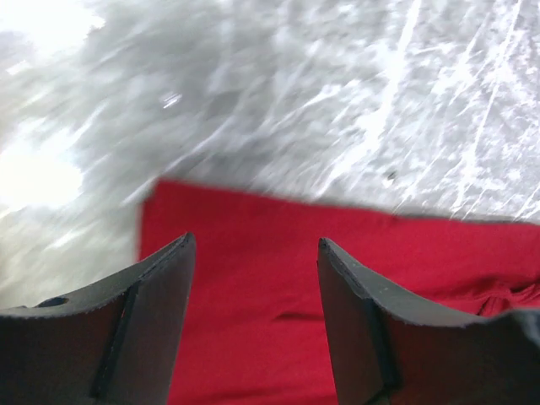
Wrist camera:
Input: Find: distance between gripper tips and the red cloth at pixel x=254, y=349. (Unit: centimetres) Format: JSON
Output: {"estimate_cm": 16.7}
